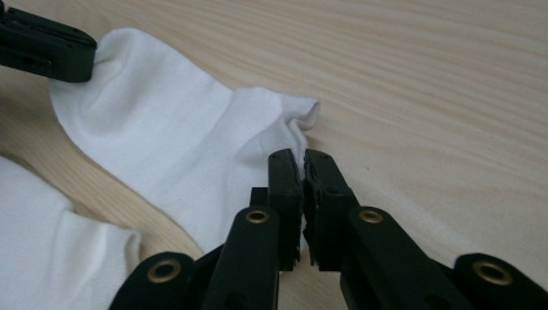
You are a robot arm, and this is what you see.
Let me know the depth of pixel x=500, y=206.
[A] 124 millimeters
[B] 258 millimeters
A
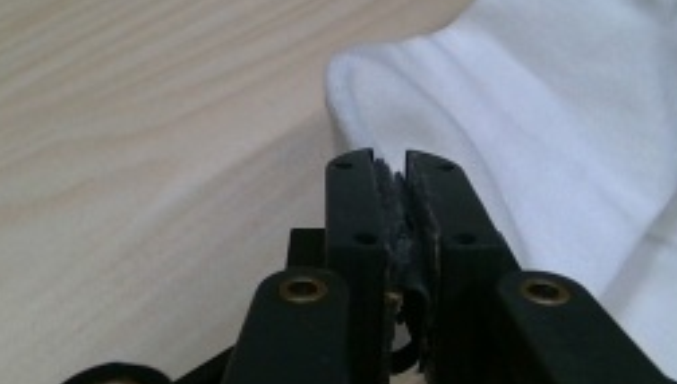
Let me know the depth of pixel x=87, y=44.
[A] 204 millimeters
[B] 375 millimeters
A
